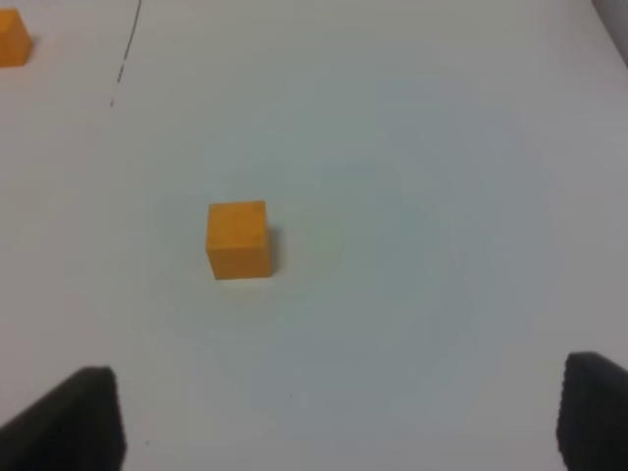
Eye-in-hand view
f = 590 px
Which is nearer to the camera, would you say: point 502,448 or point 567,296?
Point 502,448.

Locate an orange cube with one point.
237,240

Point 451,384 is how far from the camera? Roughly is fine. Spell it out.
Three hundred fifty-six millimetres.

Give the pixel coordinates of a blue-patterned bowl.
Not visible.

